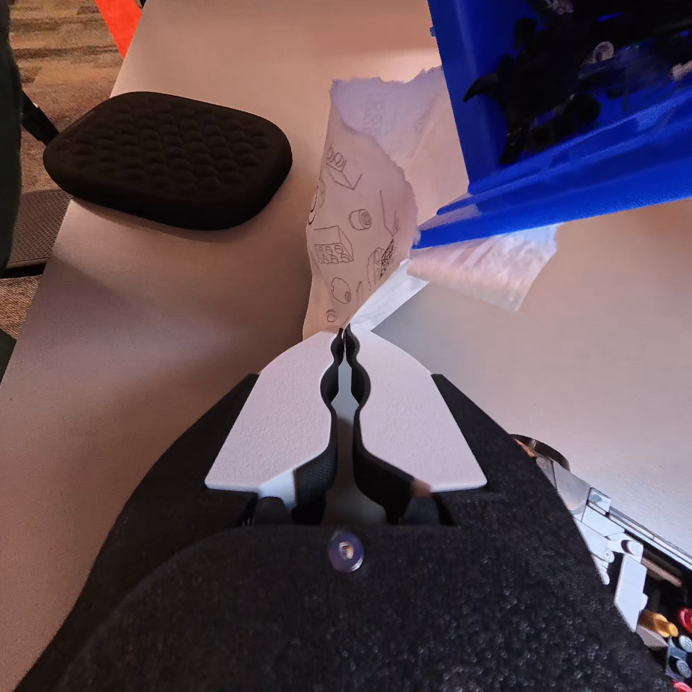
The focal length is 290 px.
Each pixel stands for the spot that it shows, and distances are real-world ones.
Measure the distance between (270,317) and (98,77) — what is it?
255.6 cm

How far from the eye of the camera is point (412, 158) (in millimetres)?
109

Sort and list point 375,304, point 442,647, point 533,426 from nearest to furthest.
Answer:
point 442,647 → point 375,304 → point 533,426

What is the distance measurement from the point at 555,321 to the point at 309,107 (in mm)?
293

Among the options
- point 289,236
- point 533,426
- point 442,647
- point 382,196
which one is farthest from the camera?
point 289,236

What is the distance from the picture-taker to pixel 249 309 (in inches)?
7.31

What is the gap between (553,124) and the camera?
82 millimetres

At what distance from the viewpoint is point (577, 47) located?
78 mm

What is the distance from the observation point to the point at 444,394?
8.8 cm

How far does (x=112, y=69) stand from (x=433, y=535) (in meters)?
2.759

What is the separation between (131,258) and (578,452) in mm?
296

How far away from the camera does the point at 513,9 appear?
87 millimetres

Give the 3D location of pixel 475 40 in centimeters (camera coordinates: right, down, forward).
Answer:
(3.8, -9.1, 8.7)

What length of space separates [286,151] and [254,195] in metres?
0.055

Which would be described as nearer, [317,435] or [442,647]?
[442,647]

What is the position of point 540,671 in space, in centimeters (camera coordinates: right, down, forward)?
(2.5, 4.2, 3.8)

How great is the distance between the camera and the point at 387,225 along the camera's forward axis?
10.0 cm

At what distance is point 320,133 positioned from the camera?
0.268 meters

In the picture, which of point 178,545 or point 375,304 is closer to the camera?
point 178,545

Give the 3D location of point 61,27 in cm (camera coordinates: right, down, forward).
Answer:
(-194.0, -217.3, 198.5)

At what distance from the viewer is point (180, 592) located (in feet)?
0.147

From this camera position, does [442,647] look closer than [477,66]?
Yes

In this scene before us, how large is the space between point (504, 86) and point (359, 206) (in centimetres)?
5.6
